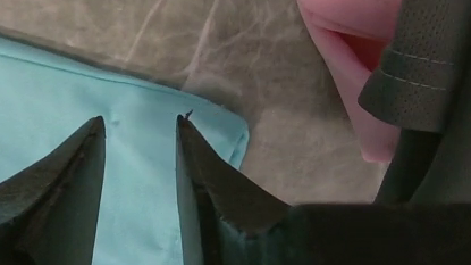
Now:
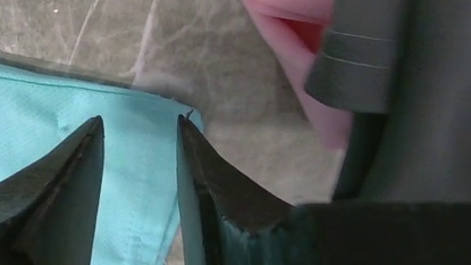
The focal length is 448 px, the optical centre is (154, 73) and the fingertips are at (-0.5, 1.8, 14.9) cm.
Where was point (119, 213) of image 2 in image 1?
[161, 205]
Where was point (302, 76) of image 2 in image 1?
[354, 90]
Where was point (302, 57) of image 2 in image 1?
[355, 71]
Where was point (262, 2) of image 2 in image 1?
[320, 15]
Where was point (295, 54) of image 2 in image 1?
[349, 67]
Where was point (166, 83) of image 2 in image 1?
[217, 85]
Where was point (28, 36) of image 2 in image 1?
[91, 32]
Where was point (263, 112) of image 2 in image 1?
[309, 119]
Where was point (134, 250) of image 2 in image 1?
[172, 241]
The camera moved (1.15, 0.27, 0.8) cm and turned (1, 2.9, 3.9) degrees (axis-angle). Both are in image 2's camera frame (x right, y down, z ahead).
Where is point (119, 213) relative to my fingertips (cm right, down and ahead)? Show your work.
Same point in image 1: (161, 205)
Lens distortion: small
With the camera's turn undone = (161, 205) rotated by (-1, -2.9, -3.9) degrees = (148, 214)
Shift in x = 148 - 119 = 29 px
Pixels from centre = 148 - 154 = -6 px
Depth = (focal length · move right - pixels from centre · move ahead) / shift = (448 · 1.15 - (-6) · 0.8) / 29 = (515.2 - (-4.8)) / 29 = 520 / 29 = 17.9 cm
Right of the camera = (x - centre x) · depth / focal length = (119 - 154) · 17.9 / 448 = -1.4 cm
Down from the camera = (y - centre y) · depth / focal length = (213 - 73) · 17.9 / 448 = 5.6 cm
From the fingertips = (right, down, depth) - fingertips = (-1.4, 5.6, 17.9) - (-0.5, 1.8, 14.9) = (-0.9, 3.8, 3.0) cm
Between the fingers? no
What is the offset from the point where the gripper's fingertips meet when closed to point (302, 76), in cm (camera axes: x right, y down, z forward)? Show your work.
Same point in image 1: (354, 90)
Lens distortion: small
With the camera's turn undone = (354, 90) rotated by (-1, -2.9, -3.9) degrees = (328, 85)
Shift in x = 328 - 302 = 26 px
Pixels from centre = 328 - 154 = 174 px
Depth = (focal length · move right - pixels from centre · move ahead) / shift = (448 · 1.15 - 174 · 0.8) / 26 = (515.2 - 139.2) / 26 = 376 / 26 = 14.5 cm
Right of the camera = (x - centre x) · depth / focal length = (302 - 154) · 14.5 / 448 = 4.8 cm
Down from the camera = (y - centre y) · depth / focal length = (76 - 73) · 14.5 / 448 = 0.1 cm
From the fingertips = (right, down, depth) - fingertips = (4.8, 0.1, 14.5) - (-0.5, 1.8, 14.9) = (5.3, -1.7, -0.4) cm
Between the fingers? no
